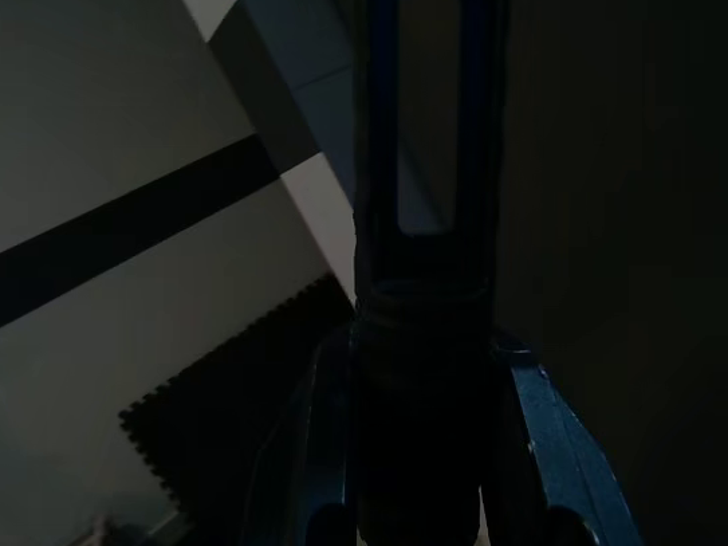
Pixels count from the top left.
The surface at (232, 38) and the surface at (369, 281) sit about 689 mm from each other.
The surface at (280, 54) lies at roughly 656 mm from the camera.
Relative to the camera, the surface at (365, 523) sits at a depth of 85 mm.
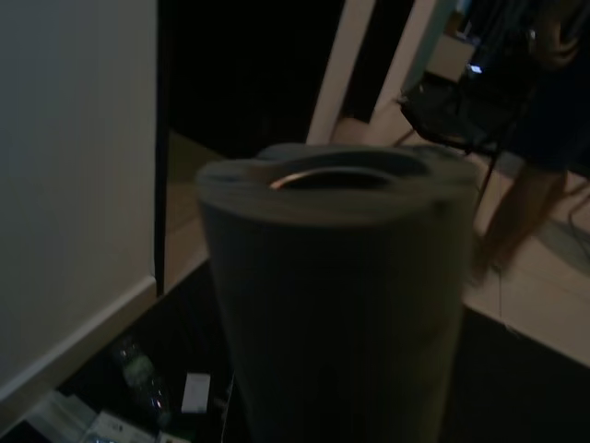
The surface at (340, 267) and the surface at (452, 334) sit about 40 mm from each other.
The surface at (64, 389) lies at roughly 713 mm from the camera.
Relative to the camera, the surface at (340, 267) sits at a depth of 63 mm.
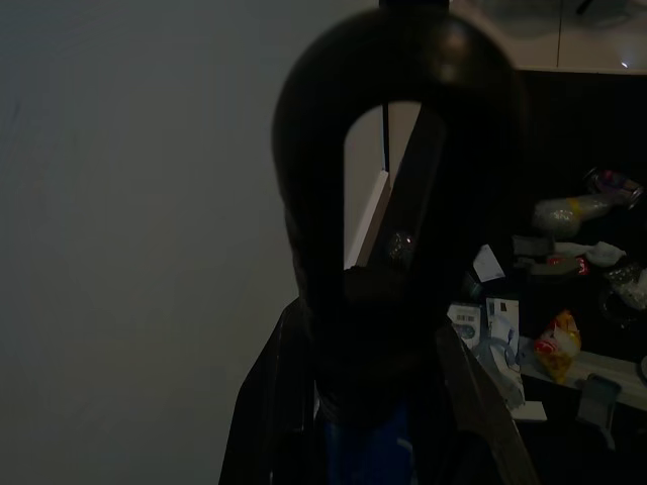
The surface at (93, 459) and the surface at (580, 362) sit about 691 mm from each other.
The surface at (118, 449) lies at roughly 315 mm from the camera.
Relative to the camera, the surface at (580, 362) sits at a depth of 660 mm.
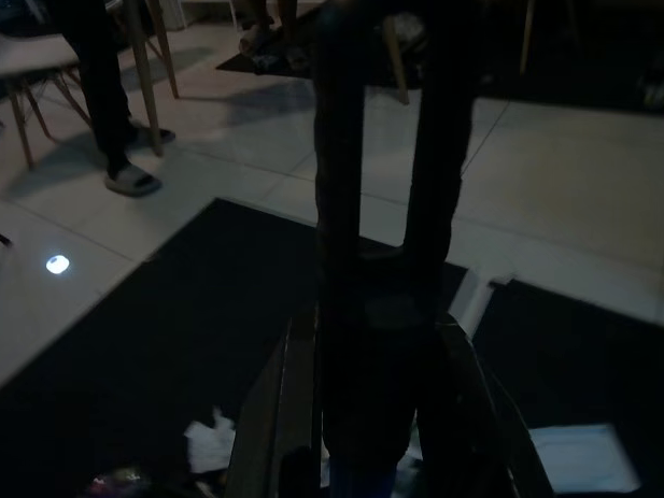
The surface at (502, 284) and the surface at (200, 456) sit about 723 mm from each other.
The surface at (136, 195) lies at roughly 1465 mm from the camera.
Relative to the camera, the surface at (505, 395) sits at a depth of 81 mm.
